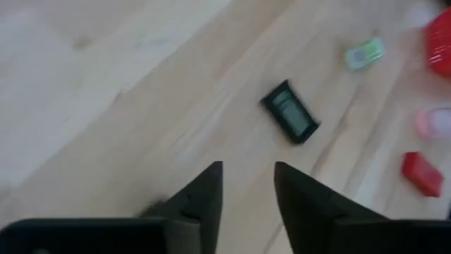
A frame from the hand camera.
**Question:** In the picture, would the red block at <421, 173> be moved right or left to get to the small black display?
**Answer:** Left

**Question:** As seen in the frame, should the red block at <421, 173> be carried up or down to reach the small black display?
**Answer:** Up

